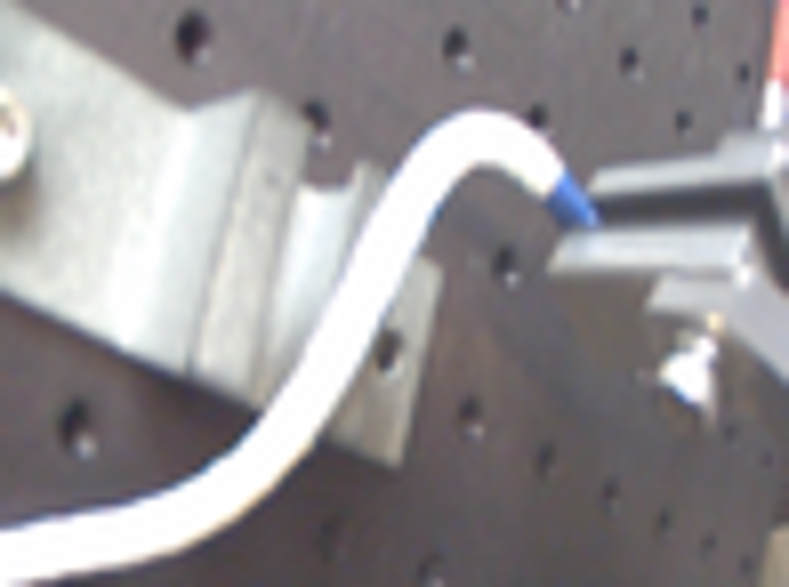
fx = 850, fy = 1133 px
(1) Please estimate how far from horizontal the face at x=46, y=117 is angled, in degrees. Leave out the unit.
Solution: 2
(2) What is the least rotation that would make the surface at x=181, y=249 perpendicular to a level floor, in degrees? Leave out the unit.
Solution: 1
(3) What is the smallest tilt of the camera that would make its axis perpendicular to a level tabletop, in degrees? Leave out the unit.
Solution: 36
